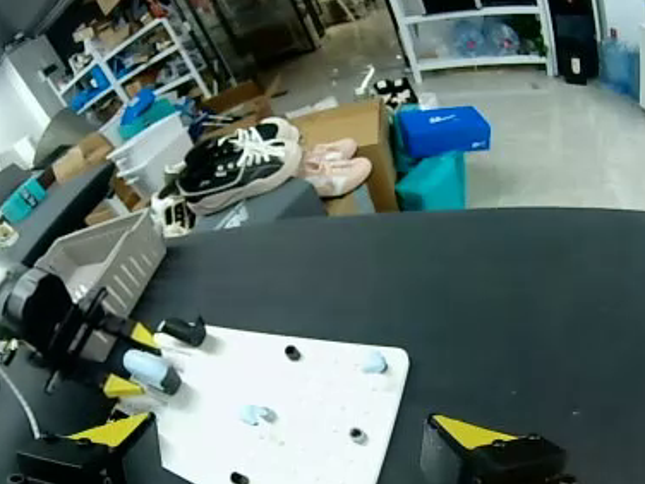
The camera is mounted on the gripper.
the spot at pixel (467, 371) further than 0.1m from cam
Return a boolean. true
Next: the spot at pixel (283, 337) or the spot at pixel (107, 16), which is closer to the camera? the spot at pixel (283, 337)
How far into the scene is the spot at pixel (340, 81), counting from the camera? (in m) 3.36m
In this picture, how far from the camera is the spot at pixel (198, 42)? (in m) 2.90m
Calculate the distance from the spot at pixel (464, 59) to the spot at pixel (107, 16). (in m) 3.57m
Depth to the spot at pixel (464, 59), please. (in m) 2.55m
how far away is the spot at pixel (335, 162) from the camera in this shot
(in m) 0.94m
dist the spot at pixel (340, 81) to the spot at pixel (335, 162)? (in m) 2.79m
